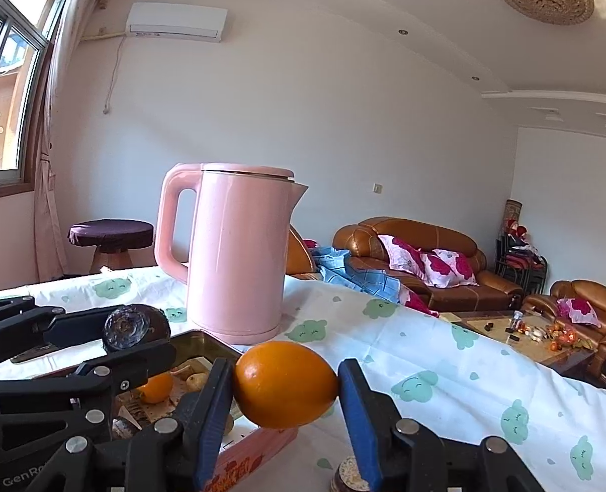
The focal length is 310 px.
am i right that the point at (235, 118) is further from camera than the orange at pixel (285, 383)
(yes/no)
Yes
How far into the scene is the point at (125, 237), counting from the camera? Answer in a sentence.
The distance between the camera and the point at (125, 237) comes out to 1.73 m.
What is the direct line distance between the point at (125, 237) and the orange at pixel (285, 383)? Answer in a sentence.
The straight-line distance between the point at (125, 237) and the orange at pixel (285, 383) is 1.97 m.
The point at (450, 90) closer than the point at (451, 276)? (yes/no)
No
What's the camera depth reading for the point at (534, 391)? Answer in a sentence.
In camera coordinates, the point at (534, 391) has a depth of 0.28 m.
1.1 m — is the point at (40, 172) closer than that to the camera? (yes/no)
No
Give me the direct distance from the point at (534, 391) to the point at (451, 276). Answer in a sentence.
Between the point at (534, 391) and the point at (451, 276), the distance is 2.52 m.
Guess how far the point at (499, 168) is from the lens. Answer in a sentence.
From the viewpoint of this photo, the point at (499, 168) is 3.66 m away.
